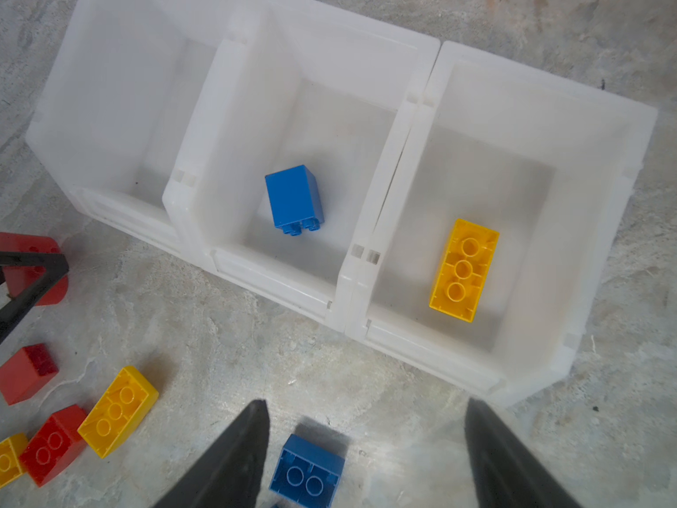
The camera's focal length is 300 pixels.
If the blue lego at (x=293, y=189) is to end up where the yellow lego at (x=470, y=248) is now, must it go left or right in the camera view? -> Right
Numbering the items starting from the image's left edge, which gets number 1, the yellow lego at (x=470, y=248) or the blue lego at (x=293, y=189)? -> The blue lego
